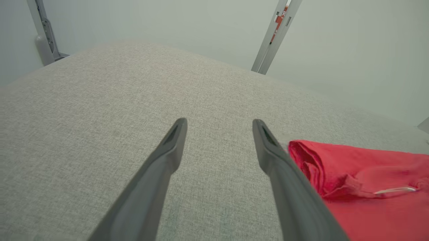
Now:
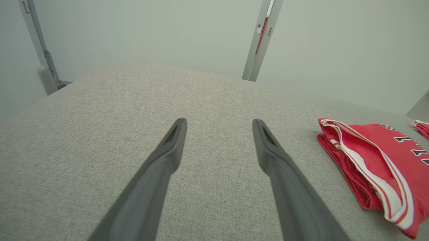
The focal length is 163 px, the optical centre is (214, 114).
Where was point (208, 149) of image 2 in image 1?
[210, 154]
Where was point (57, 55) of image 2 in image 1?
[57, 25]
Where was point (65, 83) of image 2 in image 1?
[64, 56]
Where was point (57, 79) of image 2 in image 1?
[57, 51]
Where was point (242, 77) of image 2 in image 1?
[252, 68]
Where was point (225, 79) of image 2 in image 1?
[235, 69]
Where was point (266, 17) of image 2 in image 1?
[286, 7]
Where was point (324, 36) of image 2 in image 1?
[347, 33]
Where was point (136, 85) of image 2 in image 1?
[135, 67]
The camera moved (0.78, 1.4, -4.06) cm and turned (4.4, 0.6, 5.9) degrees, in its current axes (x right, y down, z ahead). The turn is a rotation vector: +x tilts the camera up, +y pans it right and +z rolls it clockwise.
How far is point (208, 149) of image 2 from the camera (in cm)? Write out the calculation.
Match in image 1: (210, 154)
Lens distortion: small
With the camera's turn undone = (210, 154) rotated by (-4.4, -0.6, -5.9) degrees = (213, 168)
Shift in y = 168 − 149 = 19 px
Pixels from centre = 168 − 114 = 54 px
Depth = (focal length × move down − pixels from centre × move ahead) / shift = (163 × 1.4 − 54 × (-4.06)) / 19 = (228.2 − (-219.24)) / 19 = 447.44 / 19 = 23.5 cm
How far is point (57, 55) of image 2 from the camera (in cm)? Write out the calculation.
Match in image 1: (57, 25)
Lens distortion: too large to triangulate
Depth by eye ≈ 80.1 cm
